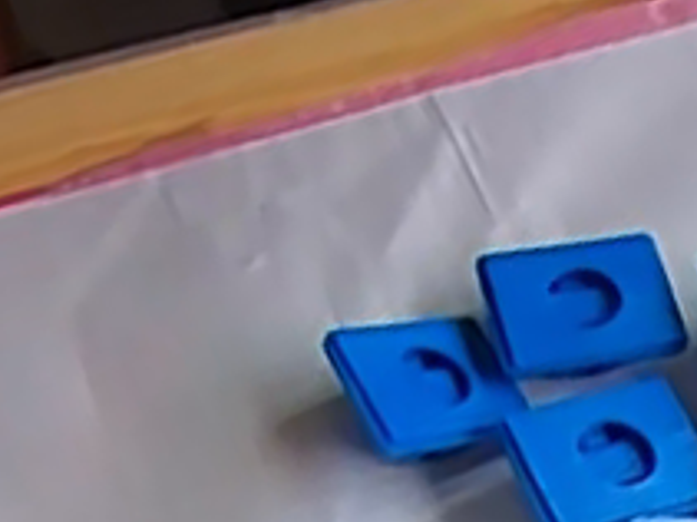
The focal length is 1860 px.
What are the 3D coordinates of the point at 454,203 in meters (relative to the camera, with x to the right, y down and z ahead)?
(0.027, -0.015, 0.476)

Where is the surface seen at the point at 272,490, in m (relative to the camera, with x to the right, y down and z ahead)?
(-0.017, 0.052, 0.433)

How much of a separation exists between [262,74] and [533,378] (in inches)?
5.19

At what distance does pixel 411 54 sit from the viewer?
0.514 metres

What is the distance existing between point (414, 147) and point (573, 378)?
3.49 inches

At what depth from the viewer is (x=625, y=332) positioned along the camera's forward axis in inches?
17.07

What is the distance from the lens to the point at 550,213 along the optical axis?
478 mm

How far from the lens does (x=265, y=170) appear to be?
1.615 ft

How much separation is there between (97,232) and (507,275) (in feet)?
0.369

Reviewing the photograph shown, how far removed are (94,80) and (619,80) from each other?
5.68 inches

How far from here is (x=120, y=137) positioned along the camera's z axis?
0.507 meters

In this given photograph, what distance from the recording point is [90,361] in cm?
46.3

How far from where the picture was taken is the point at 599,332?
43.3 centimetres

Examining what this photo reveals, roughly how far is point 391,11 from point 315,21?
0.072 feet

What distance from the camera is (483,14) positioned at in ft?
1.702

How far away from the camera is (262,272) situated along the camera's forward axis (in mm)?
471

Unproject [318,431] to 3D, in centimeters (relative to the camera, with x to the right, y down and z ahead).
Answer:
(-0.7, 3.9, 43.7)
